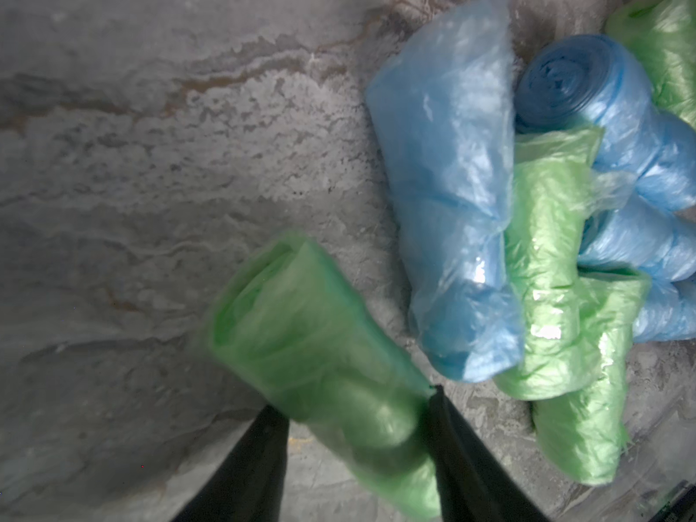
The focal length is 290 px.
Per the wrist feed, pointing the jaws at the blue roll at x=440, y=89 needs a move up.
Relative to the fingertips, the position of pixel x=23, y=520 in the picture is lower.
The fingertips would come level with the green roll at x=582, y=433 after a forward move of 3 cm.
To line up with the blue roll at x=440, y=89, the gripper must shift right.
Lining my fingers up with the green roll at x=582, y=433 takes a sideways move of 11 cm to the right.
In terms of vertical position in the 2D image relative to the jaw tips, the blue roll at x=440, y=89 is further up.
